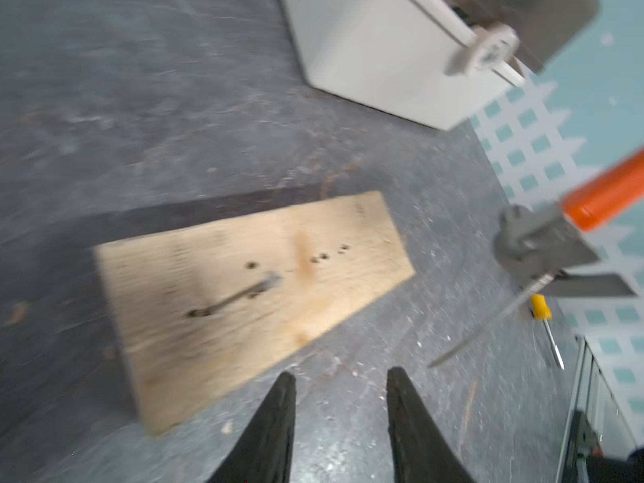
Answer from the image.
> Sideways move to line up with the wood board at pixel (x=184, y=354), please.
left 0.070m
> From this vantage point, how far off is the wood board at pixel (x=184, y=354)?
approx. 0.121m
